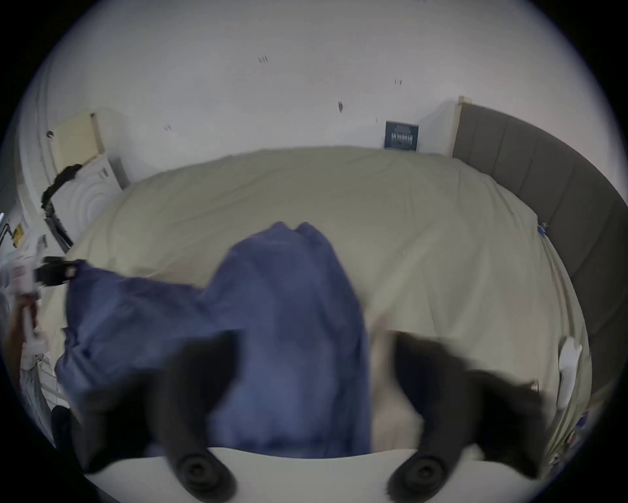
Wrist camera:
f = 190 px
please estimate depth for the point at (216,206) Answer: roughly 403mm
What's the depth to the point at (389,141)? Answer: roughly 771mm
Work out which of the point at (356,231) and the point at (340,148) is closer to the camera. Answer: the point at (356,231)
